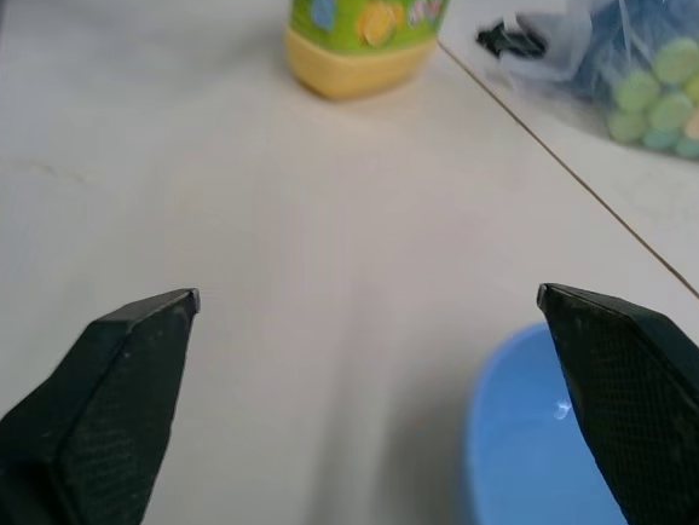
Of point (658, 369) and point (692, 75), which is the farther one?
point (692, 75)

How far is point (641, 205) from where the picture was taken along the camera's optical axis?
0.344 meters

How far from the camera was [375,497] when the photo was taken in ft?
0.574

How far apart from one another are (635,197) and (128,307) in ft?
1.205

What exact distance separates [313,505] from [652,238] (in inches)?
11.42

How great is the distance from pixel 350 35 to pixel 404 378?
8.34 inches

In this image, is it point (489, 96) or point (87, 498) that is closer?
point (87, 498)

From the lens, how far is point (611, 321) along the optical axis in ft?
0.245

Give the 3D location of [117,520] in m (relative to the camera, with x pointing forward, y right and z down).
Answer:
(0.065, -0.032, 0.036)

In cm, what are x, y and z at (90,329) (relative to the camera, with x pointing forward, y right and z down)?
(7.3, -4.0, 1.0)

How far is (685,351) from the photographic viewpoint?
0.216ft

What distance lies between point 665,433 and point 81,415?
76mm

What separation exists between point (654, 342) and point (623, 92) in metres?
0.403

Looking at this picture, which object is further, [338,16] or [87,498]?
[338,16]

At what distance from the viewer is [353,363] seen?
20.7 cm

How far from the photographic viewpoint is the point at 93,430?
6.0 centimetres

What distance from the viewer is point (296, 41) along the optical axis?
12.03 inches

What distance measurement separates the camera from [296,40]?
30.5 cm

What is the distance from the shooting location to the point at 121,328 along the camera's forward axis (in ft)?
0.236

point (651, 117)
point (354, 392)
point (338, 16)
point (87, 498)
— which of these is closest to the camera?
point (87, 498)

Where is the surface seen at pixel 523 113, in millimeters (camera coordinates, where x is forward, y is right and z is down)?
(392, 144, -124)

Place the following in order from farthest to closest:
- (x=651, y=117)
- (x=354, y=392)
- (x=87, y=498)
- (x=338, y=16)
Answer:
(x=651, y=117)
(x=338, y=16)
(x=354, y=392)
(x=87, y=498)

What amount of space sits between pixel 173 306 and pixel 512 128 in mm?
345
